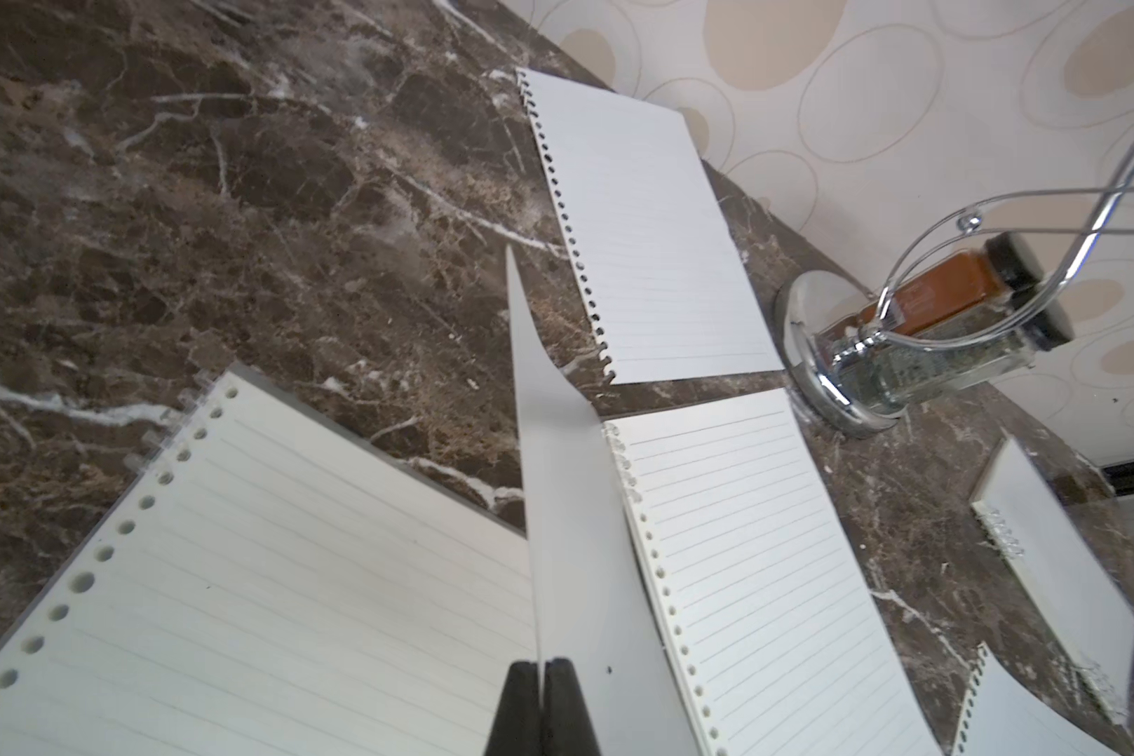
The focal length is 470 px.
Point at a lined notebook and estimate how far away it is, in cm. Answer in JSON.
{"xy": [675, 313], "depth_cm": 34.6}
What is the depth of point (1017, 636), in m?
0.396
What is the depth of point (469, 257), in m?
0.283
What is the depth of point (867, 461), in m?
0.390
